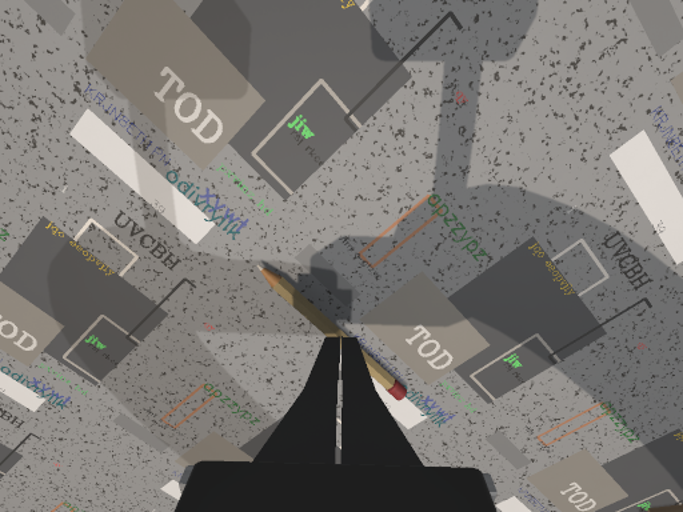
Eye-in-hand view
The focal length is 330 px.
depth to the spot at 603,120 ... 5.8 inches
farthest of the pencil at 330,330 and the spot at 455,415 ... The spot at 455,415
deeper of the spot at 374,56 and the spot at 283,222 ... The spot at 283,222
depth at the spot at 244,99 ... 5.9 inches
